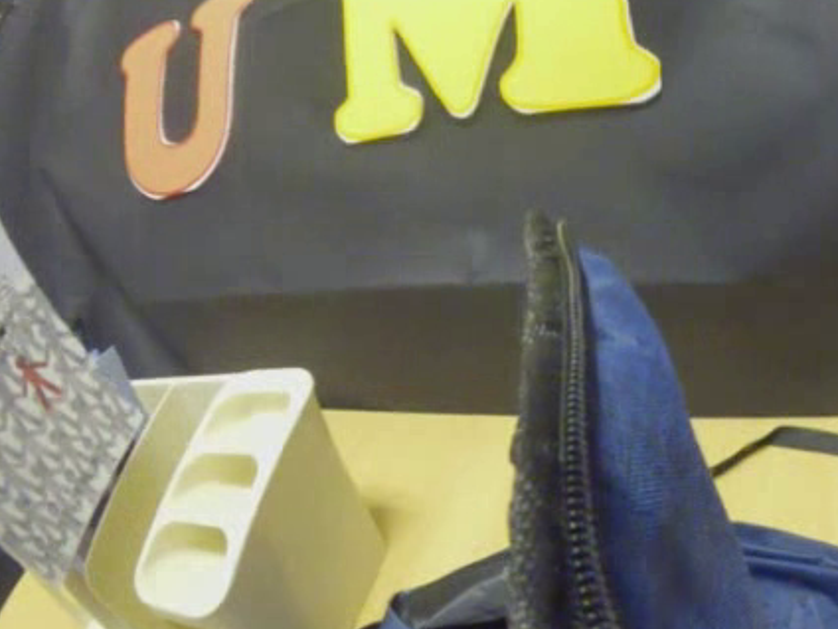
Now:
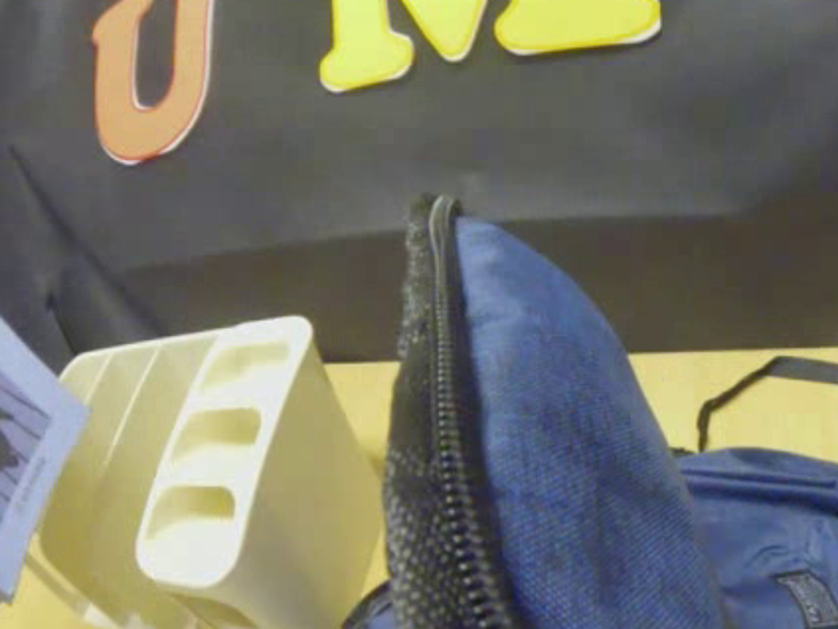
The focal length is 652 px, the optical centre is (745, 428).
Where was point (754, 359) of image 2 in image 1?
[757, 427]
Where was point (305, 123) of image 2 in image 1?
[320, 173]
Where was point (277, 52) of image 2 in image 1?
[294, 99]
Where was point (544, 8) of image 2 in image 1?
[547, 66]
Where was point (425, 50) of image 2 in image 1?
[434, 105]
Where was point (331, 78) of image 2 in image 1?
[344, 129]
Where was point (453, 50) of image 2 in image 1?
[460, 106]
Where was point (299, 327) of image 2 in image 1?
[301, 379]
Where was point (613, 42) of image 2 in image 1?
[615, 102]
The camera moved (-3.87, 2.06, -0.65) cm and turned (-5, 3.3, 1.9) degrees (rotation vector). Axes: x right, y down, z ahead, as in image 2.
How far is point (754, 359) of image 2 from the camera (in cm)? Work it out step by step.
In image 1: (757, 427)
Lens distortion: too large to triangulate
Estimated depth ≈ 72.2 cm
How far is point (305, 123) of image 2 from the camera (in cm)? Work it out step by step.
In image 1: (320, 173)
Lens distortion: too large to triangulate
Estimated depth ≈ 51.7 cm
